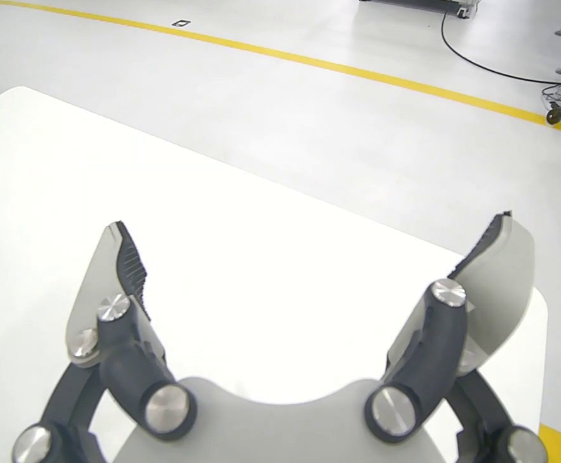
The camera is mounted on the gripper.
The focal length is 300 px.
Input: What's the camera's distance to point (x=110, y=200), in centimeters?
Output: 42.1
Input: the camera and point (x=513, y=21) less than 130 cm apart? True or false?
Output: False.
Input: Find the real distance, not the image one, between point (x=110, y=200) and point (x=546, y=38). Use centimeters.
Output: 304.6
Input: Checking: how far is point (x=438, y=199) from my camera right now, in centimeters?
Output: 114.0
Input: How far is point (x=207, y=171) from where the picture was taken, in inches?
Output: 17.4
